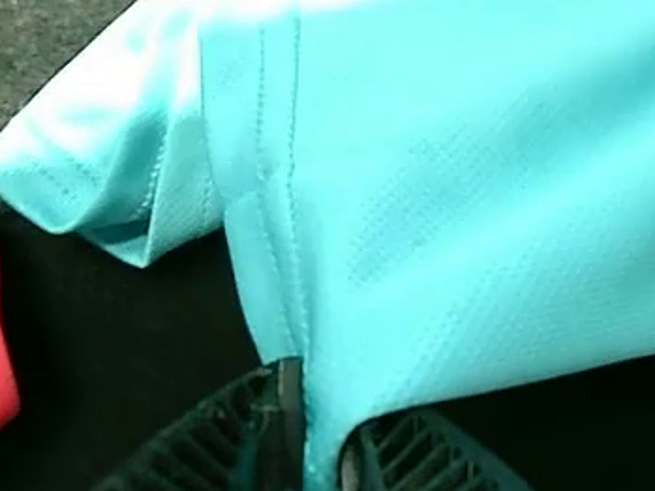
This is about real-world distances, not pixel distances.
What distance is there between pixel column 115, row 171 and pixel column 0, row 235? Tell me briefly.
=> Around 5.2 centimetres.
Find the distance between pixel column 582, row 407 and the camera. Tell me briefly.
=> I'd say 23.4 centimetres.
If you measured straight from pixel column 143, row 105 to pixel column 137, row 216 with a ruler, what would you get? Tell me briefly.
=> ~3.0 centimetres
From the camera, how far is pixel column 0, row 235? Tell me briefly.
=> I'd estimate 23.4 centimetres.
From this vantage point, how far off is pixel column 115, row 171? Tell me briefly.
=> Maybe 20.2 centimetres.
